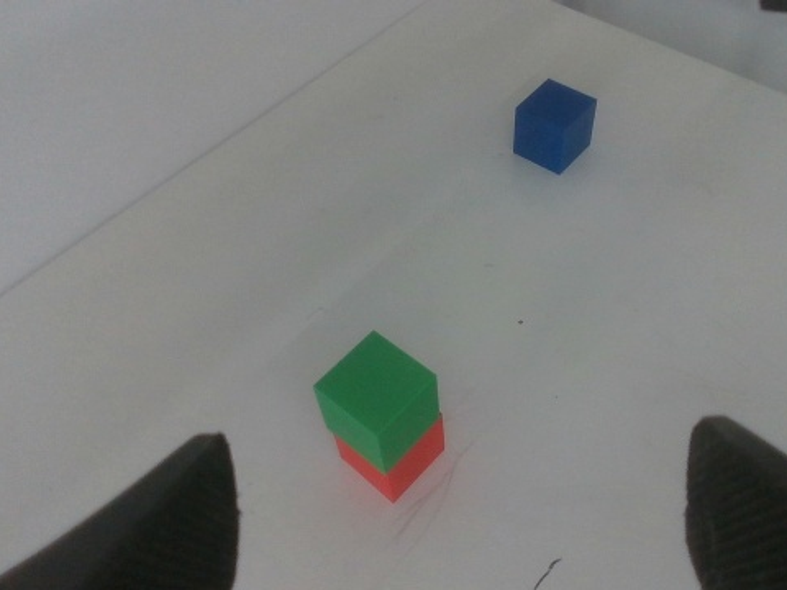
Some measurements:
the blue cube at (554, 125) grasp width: 7 cm
